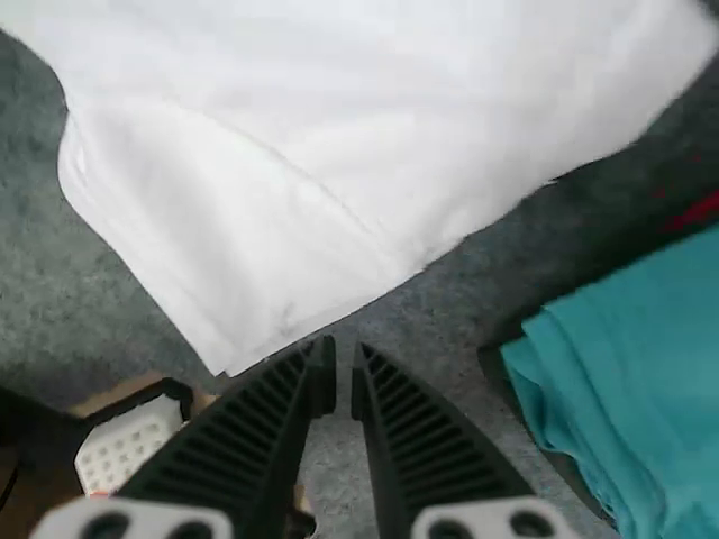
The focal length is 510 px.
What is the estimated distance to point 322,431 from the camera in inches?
10.21

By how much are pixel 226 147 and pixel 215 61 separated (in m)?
0.03

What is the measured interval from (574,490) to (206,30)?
0.24m

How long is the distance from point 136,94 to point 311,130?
0.212ft

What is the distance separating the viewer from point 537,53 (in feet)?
0.56

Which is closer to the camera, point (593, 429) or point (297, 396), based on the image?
point (297, 396)

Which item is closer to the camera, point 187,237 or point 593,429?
point 593,429

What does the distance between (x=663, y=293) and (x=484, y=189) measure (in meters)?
0.07

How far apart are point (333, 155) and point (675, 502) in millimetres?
176

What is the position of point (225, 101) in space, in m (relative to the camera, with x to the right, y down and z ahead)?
(-0.053, -0.061, 0.185)

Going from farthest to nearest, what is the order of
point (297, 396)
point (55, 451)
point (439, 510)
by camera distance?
point (55, 451)
point (297, 396)
point (439, 510)

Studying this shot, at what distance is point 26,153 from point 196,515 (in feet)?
0.61

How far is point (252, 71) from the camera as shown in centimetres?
17.9

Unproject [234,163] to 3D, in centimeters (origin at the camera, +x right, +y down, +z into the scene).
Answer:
(-5.3, -4.1, 19.6)

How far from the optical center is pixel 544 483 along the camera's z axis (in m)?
0.27

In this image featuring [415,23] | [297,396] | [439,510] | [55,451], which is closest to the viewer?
[439,510]

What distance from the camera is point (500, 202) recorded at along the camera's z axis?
0.20 metres

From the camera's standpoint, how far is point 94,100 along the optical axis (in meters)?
0.19

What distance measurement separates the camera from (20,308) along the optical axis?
233 mm

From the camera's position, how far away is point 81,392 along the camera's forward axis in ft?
0.84

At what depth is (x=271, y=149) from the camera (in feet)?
0.63

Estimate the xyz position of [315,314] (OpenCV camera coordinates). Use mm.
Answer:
(-25, 20, 228)

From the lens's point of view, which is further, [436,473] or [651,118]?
[651,118]
